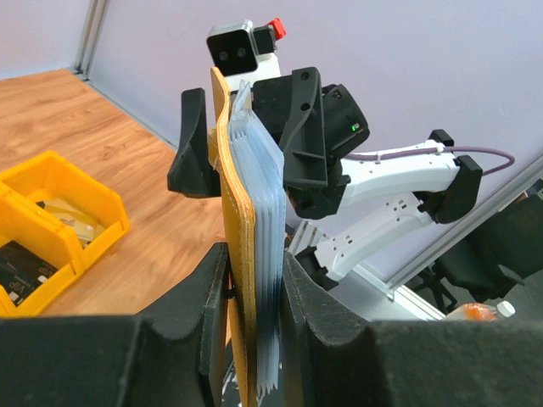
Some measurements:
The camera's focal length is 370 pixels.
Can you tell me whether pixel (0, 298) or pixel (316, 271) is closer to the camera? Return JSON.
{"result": "pixel (0, 298)"}
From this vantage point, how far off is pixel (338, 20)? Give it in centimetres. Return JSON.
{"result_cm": 75.8}
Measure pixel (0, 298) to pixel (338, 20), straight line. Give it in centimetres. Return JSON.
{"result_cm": 74.9}
